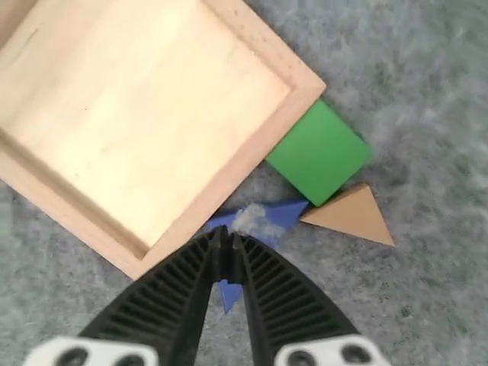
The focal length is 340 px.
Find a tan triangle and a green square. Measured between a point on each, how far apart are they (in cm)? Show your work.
Tan triangle: at (353, 213), depth ≈ 16.3 cm
Green square: at (321, 152), depth ≈ 16.0 cm
Difference across the image ≈ 3.3 cm
Depth difference = 16.3 - 16.0 = 0.3 cm
Straight-line distance = sqrt(difference across the image^2 + depth difference^2) = sqrt(3.3^2 + 0.3^2) = 3.3 cm
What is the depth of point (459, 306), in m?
0.182
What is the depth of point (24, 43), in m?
0.150
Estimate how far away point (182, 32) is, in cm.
15.2
